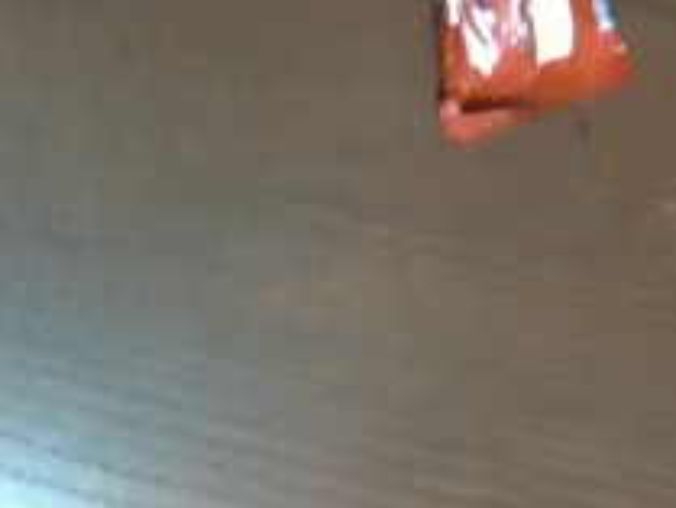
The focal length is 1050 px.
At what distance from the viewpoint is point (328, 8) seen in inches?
11.95

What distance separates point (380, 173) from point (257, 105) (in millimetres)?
42

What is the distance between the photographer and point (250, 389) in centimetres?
32.0

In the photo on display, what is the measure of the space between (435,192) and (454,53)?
0.041m

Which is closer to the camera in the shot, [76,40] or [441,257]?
[76,40]

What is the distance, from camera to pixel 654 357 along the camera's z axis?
1.168 ft

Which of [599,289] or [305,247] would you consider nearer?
[305,247]

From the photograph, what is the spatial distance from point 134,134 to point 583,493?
0.185 m

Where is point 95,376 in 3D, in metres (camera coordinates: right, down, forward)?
(-0.072, 0.037, 0.306)

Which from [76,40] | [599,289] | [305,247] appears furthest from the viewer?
[599,289]

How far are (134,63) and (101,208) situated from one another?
4.2 centimetres

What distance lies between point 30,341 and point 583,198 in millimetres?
171

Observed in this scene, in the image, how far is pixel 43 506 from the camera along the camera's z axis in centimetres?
30.9

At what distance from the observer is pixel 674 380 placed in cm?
36.0

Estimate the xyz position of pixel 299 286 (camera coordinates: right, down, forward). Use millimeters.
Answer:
(-13, 10, 318)

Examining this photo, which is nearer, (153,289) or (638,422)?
(153,289)

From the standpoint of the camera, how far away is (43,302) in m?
0.297

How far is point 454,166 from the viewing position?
0.324 meters

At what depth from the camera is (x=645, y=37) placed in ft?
1.091

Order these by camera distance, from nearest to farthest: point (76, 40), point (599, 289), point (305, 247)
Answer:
point (76, 40)
point (305, 247)
point (599, 289)

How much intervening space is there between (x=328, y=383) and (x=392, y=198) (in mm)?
59

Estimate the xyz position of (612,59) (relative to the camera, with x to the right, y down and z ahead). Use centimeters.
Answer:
(7.0, -5.1, 30.1)

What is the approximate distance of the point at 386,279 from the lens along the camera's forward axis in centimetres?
32.5
